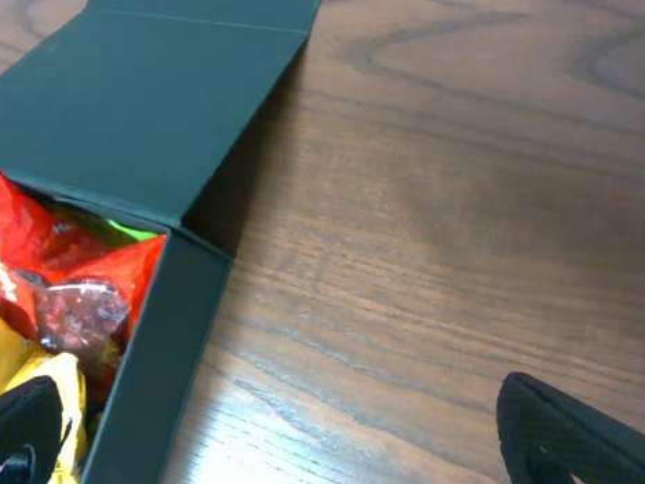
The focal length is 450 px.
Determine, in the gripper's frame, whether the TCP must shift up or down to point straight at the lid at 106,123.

Up.

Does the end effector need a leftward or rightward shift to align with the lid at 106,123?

Left.

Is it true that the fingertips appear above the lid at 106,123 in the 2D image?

No.

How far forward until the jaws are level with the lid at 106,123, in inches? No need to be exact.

Roughly 8 in.

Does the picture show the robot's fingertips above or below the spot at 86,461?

Above.

